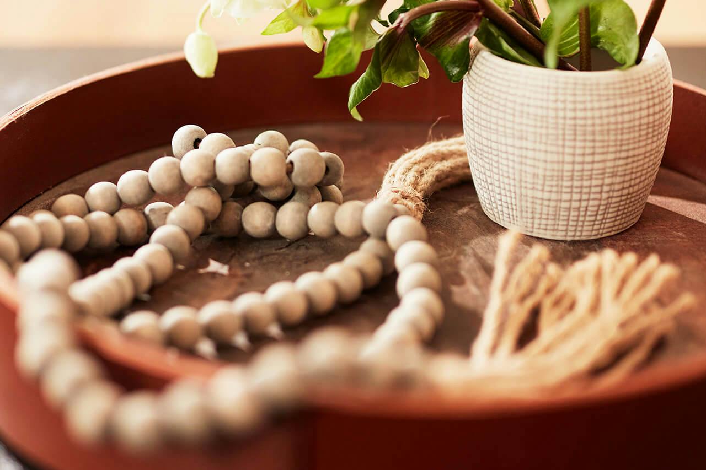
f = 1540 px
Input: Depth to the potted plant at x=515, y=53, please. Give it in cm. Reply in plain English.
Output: The potted plant at x=515, y=53 appears at a camera distance of 84.8 cm.
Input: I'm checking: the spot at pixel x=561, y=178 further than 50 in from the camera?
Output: no
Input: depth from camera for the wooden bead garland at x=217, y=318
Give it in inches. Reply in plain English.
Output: The wooden bead garland at x=217, y=318 has a depth from the camera of 28.5 in.
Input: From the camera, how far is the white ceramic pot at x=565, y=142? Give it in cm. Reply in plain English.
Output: The distance between the lens and the white ceramic pot at x=565, y=142 is 81.4 cm.
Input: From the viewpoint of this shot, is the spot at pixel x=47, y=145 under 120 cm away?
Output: yes
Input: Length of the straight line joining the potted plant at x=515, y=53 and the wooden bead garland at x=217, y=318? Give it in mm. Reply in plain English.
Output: A straight line from the potted plant at x=515, y=53 to the wooden bead garland at x=217, y=318 would be 238 mm long.
